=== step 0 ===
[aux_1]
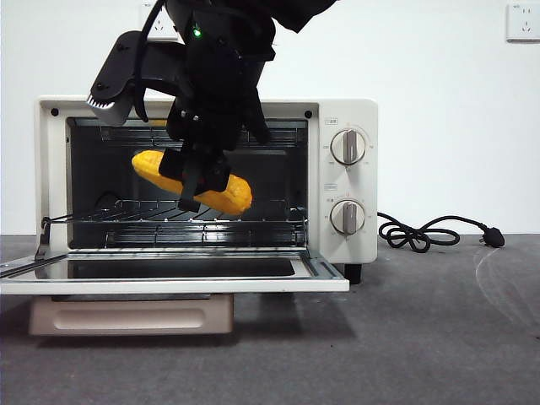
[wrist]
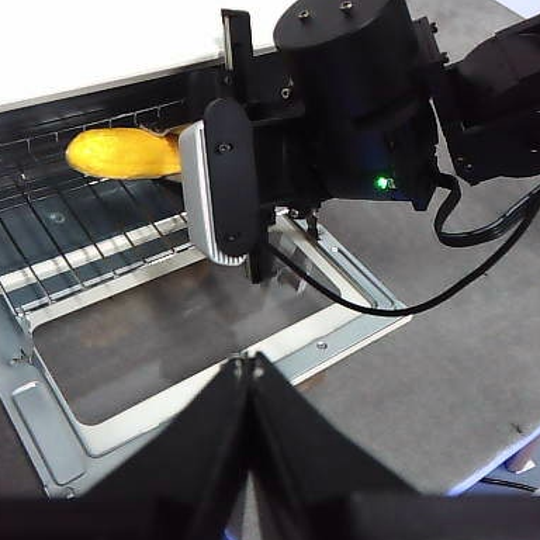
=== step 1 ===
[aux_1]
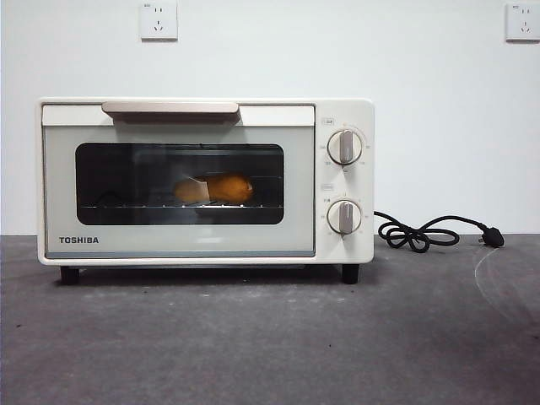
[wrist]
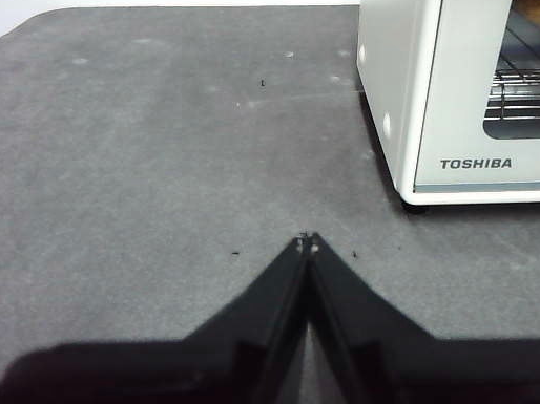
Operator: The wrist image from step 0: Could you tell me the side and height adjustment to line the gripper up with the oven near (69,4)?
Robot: left 11 cm, then up 7 cm
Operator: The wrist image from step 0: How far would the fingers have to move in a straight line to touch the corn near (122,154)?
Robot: ~27 cm
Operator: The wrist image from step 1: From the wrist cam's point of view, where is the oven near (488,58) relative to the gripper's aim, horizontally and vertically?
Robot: right 9 cm, then up 3 cm
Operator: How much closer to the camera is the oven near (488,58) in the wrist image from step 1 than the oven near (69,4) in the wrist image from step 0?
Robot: 17 cm
